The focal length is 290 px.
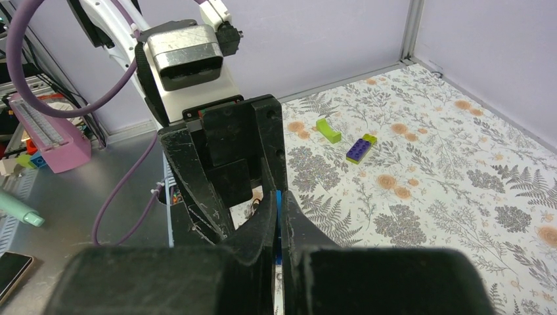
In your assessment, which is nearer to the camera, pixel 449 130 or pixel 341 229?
pixel 341 229

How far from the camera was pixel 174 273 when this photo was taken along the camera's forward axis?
3.1 cm

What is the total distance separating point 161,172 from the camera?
0.707 metres

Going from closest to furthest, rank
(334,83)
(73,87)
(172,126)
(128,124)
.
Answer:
1. (172,126)
2. (73,87)
3. (128,124)
4. (334,83)

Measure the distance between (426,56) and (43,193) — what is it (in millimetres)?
1182

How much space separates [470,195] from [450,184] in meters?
0.040

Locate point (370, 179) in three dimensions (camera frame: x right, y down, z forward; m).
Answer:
(0.195, 0.041, 0.622)

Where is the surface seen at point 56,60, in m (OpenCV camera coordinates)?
(-0.535, -0.239, 0.670)

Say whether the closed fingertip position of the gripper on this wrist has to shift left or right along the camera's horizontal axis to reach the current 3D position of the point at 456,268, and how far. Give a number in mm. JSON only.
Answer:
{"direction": "right", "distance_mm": 20}

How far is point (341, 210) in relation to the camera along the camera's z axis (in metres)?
0.576

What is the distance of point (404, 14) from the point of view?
35.65 inches

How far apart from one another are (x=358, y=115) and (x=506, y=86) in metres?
0.369

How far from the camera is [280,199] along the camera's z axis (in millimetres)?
125

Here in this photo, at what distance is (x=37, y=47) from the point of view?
631 millimetres

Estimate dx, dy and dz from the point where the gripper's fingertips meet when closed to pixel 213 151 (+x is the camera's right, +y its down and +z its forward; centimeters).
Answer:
(-5.3, -2.6, 7.4)

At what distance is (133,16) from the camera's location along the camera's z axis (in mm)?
377

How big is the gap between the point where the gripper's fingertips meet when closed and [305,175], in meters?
0.504

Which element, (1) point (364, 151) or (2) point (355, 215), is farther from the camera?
(1) point (364, 151)

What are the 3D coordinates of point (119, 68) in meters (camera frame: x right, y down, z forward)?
(-0.422, -0.240, 0.733)

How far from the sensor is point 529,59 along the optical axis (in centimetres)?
63.8

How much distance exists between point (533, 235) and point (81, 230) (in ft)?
2.916

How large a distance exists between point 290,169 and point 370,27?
56.3 centimetres

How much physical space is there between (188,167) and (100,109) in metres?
0.750

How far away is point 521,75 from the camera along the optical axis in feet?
2.179

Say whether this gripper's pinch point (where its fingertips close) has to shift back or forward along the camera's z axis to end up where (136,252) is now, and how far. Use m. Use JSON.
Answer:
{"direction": "back", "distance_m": 0.116}

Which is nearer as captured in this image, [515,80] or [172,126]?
[172,126]

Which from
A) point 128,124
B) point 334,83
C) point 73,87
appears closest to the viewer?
point 73,87
